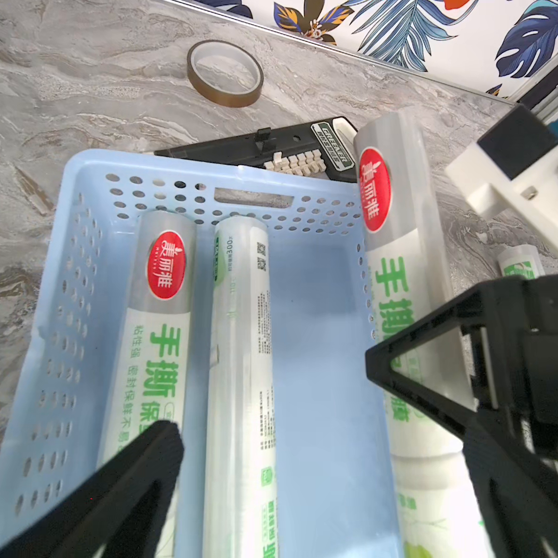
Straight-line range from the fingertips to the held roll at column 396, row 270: 0.106 m.
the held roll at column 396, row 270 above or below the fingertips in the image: Above.
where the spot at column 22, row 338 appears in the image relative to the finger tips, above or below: Above.
